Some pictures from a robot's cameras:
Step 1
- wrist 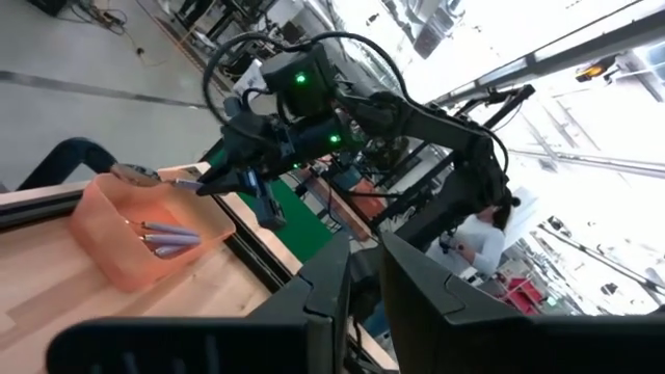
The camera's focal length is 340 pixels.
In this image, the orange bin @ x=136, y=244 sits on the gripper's left.
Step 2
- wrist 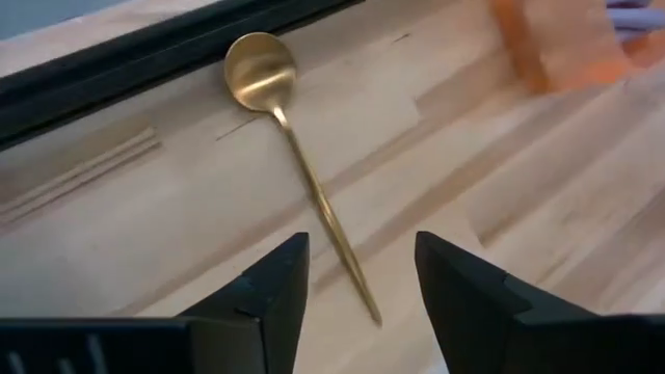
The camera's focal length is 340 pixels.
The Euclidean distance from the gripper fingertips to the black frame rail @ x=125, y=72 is 137mm.
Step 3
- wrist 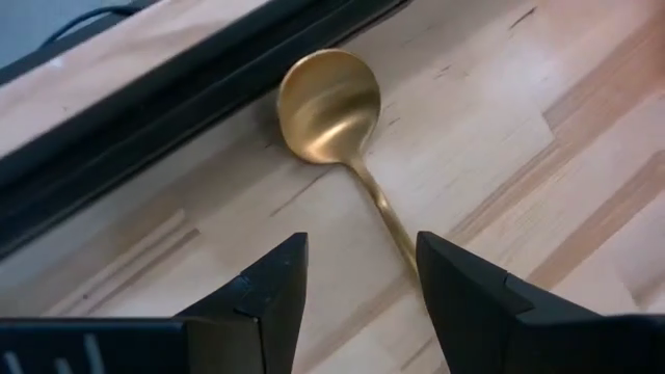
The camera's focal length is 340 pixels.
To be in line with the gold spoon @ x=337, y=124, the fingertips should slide 9mm to the left.
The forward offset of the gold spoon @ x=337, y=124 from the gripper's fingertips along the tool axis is 17mm.
